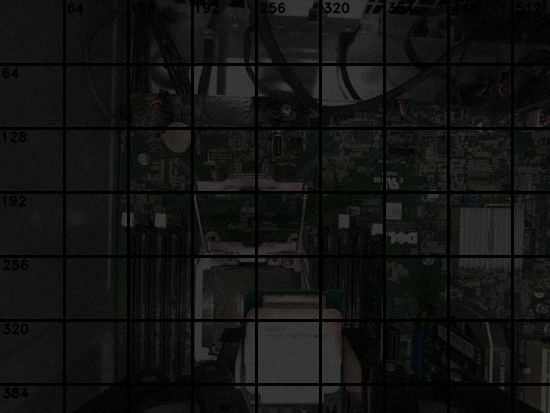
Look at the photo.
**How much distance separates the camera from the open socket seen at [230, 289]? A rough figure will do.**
23cm

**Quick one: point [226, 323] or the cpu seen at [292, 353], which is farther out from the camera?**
point [226, 323]

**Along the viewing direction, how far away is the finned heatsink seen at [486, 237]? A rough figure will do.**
23cm

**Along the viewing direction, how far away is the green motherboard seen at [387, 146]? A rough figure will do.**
23cm

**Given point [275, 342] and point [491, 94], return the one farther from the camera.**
point [491, 94]

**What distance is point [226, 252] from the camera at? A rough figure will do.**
23cm

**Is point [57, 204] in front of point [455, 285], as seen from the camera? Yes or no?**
yes

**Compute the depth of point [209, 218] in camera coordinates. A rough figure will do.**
23cm

